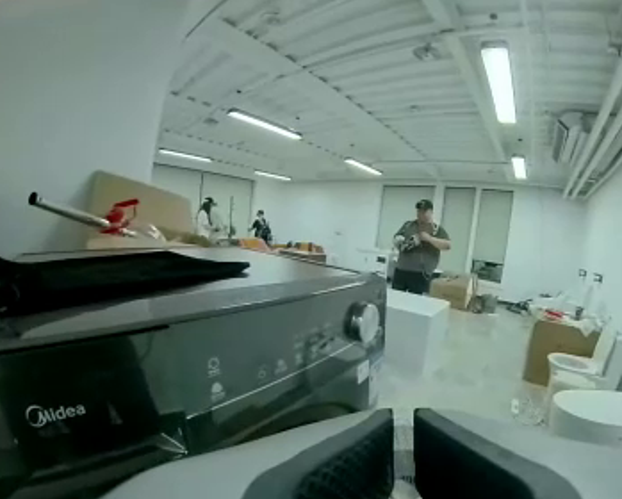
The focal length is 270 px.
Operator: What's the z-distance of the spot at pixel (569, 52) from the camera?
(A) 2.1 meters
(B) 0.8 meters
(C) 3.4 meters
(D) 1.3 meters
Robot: D
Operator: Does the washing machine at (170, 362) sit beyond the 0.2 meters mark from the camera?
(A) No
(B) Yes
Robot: B
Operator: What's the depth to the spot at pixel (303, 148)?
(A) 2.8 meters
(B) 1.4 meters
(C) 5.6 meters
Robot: C
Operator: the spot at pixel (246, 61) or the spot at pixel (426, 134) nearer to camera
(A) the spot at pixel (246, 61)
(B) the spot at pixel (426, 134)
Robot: A
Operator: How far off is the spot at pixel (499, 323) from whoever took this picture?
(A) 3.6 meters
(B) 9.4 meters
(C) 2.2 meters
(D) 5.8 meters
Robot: A
